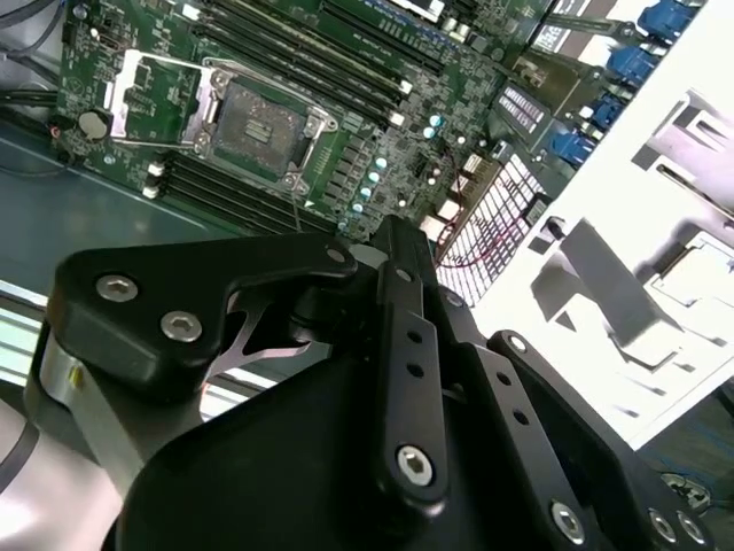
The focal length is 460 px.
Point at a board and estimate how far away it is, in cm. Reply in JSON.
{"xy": [406, 85], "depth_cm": 29.8}
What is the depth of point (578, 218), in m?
0.20
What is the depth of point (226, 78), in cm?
31.5
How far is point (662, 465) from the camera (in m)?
1.83
